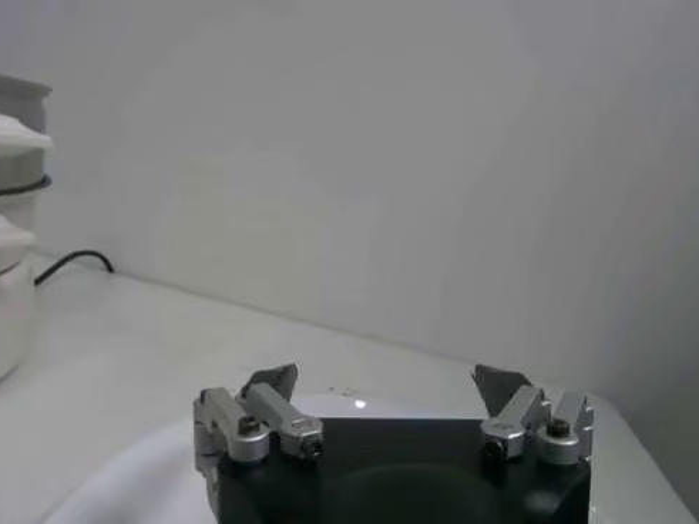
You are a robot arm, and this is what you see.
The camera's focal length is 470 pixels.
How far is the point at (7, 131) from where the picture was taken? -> Roughly 26.9 cm.
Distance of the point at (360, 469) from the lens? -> About 13.6 cm.
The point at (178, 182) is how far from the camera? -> Estimated at 59.7 cm.
